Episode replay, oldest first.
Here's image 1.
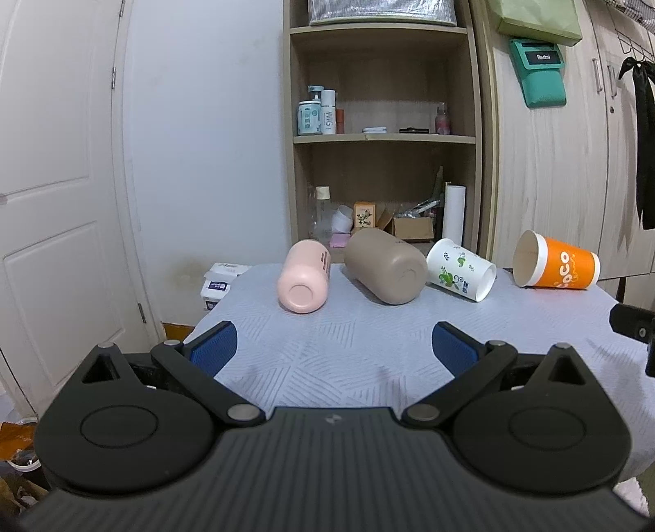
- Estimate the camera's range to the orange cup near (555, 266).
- 13.5 in
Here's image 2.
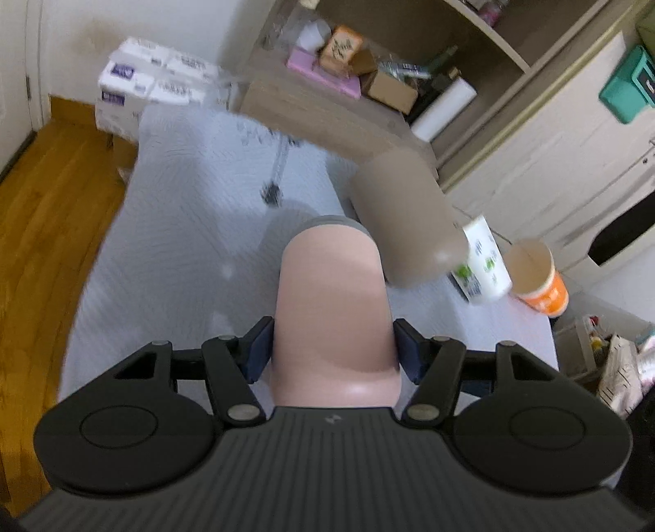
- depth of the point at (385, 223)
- 9.2 in
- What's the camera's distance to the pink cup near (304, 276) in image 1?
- 13.2 in
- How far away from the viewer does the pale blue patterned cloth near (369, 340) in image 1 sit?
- 11.8 in
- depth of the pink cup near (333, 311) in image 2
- 5.0 in
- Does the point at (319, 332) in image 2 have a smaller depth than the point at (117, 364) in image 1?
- no
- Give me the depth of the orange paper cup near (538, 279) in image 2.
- 12.7 in
